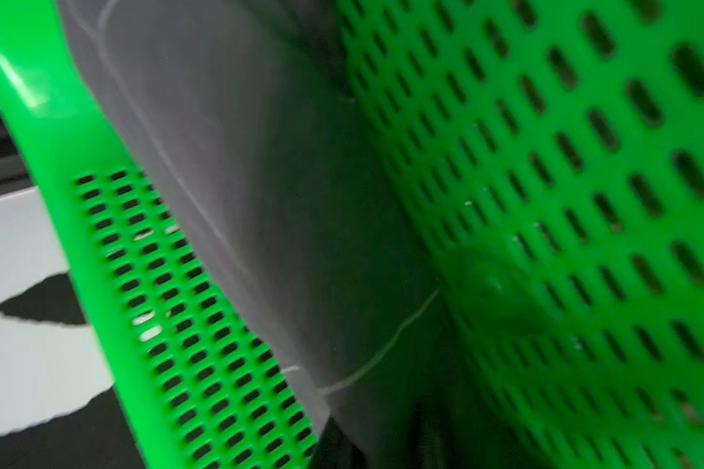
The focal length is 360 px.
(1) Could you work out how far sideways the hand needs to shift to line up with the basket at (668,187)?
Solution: 3.8 centimetres right
